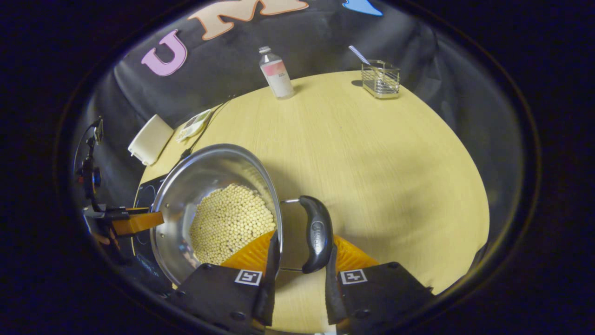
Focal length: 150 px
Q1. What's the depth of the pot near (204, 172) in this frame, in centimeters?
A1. 20.6

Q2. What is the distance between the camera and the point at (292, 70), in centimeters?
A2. 43.2

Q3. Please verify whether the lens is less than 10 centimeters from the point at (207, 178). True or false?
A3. False.

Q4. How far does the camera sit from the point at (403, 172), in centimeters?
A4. 17.6

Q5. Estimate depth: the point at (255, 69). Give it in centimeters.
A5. 40.7

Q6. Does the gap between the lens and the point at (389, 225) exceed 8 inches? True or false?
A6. False.

